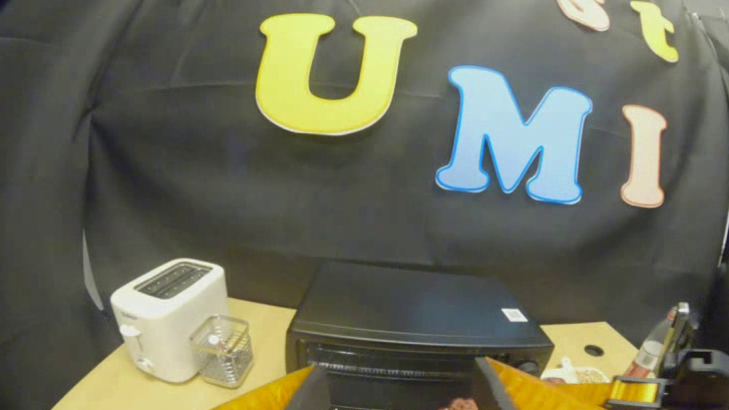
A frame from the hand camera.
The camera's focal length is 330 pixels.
Taking 37 centimetres as the threshold, is pixel x=386, y=32 beyond it from the camera?
Yes.

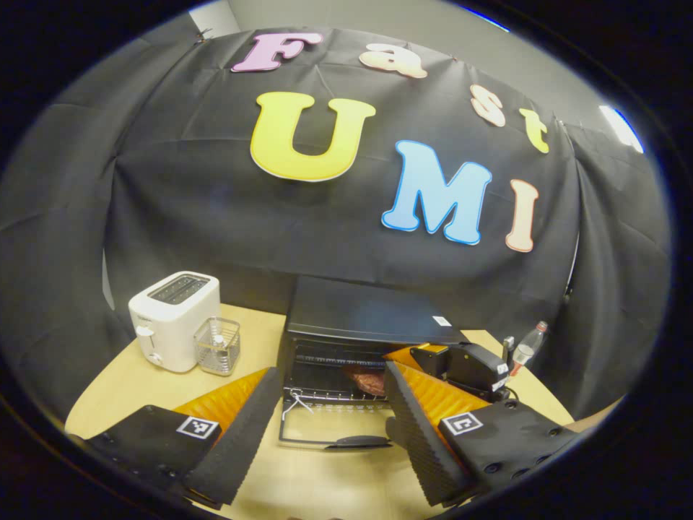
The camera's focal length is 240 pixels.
Taking 10 centimetres as the threshold, is the tabletop seen at x=167, y=379 beyond it from the camera?
Yes.

